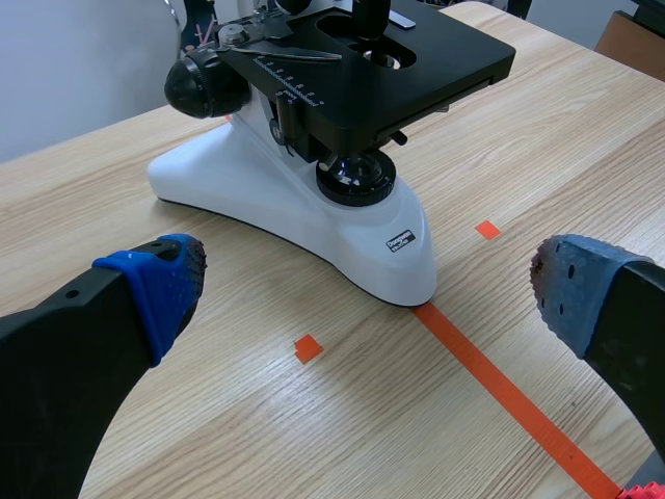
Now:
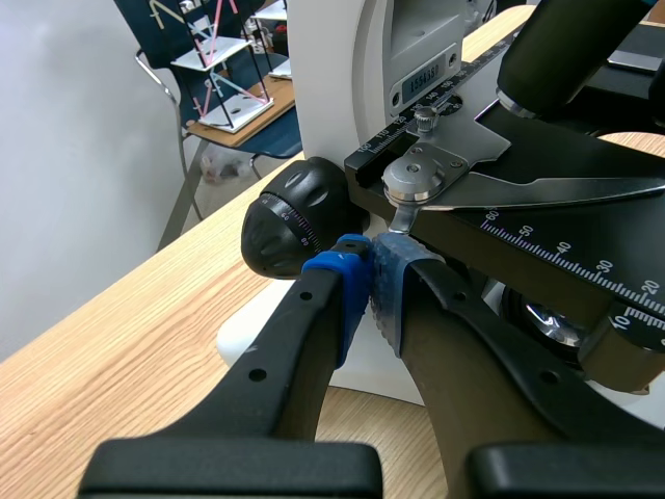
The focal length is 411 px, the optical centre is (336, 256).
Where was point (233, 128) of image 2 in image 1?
hidden
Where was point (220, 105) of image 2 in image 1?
hidden
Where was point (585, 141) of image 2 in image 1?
[326, 39]
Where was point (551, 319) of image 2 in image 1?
[341, 171]
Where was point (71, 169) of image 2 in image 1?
[69, 64]
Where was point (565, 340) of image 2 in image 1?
[343, 181]
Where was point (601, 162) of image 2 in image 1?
[324, 48]
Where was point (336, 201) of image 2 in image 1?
[225, 69]
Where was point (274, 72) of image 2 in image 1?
hidden
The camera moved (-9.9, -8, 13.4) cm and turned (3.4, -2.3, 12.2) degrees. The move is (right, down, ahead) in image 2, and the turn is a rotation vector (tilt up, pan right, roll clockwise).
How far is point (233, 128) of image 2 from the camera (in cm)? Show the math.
Match in image 1: hidden, so can't triangulate
Depth ≈ 105.4 cm
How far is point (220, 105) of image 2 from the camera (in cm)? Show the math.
Match in image 1: hidden, so can't triangulate
Depth ≈ 113.9 cm
